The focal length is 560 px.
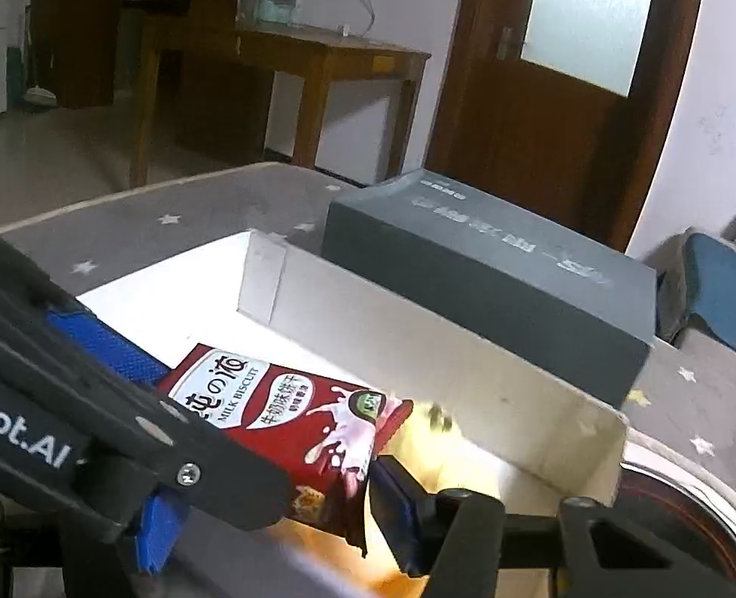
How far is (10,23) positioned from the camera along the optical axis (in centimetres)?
287.6

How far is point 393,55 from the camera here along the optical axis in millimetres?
1754

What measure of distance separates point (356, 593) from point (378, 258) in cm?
30.4

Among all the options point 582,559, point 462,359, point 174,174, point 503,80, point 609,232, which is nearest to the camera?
point 582,559

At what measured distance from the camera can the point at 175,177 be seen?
2.408 meters

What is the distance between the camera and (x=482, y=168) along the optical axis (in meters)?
2.295

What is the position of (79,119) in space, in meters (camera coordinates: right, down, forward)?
(-1.756, -1.159, 3.032)

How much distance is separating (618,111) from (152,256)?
2029 mm

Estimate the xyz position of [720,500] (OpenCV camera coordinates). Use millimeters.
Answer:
(269, 141, 337)

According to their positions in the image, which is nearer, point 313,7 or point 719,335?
point 719,335

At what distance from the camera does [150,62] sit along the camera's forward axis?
1.700m

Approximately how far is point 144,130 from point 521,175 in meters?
1.488

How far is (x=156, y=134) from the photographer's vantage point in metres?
2.898

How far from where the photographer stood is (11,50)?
287.9 cm

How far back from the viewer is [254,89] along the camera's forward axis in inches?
96.82

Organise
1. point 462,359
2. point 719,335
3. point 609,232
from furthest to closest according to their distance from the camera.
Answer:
point 609,232 → point 719,335 → point 462,359

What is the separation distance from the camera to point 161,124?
301.6 centimetres

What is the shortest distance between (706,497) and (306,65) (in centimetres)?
141.1

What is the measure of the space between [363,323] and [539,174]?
2.046 meters

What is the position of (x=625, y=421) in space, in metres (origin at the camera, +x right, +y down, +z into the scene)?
(0.142, 0.063, 0.276)

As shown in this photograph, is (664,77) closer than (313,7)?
Yes

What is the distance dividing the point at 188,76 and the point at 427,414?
111.49 inches

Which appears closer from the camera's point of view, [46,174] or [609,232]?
[609,232]
